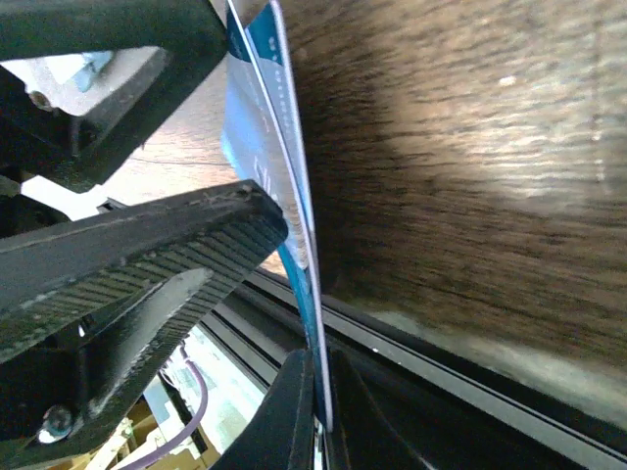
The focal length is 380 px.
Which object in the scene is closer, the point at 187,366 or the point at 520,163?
the point at 520,163

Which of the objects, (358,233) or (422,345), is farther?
(422,345)

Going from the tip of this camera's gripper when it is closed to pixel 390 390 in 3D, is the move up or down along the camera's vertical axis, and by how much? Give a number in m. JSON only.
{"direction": "down", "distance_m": 0.020}

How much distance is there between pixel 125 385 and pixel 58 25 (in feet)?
0.24

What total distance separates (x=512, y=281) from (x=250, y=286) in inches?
6.51

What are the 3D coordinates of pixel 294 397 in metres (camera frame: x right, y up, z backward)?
(-0.003, -0.029, -0.069)

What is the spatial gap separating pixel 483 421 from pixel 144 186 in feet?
0.76

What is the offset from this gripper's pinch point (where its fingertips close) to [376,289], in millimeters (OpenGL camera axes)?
(14, 21, 3)

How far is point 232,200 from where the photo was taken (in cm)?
6.1

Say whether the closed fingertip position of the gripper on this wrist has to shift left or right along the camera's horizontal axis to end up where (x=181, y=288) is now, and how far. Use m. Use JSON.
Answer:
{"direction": "left", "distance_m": 0.025}

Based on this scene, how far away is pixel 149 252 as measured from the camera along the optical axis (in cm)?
5.4

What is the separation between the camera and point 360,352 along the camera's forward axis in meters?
0.15

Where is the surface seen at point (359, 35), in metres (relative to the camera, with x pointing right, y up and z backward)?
(0.008, 0.034, -0.064)

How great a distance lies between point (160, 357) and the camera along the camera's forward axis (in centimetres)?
7.9

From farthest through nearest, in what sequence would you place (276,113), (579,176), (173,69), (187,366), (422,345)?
(187,366)
(422,345)
(173,69)
(276,113)
(579,176)

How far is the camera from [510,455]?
10.0cm

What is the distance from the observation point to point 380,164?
0.07 meters

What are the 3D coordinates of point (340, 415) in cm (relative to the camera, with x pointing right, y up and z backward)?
(0.5, -3.2, -6.7)

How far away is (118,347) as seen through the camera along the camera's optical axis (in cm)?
7.9

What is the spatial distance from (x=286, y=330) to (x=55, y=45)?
0.446 ft

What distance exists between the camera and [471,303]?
7.0 cm

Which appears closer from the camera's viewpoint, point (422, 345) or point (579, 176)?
point (579, 176)

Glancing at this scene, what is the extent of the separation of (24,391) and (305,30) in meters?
0.09

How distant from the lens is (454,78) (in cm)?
5.4

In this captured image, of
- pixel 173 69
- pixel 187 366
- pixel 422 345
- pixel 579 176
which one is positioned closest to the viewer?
pixel 579 176

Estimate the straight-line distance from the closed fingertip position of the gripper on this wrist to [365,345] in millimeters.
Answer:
53

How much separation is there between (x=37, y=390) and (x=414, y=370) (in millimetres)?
101
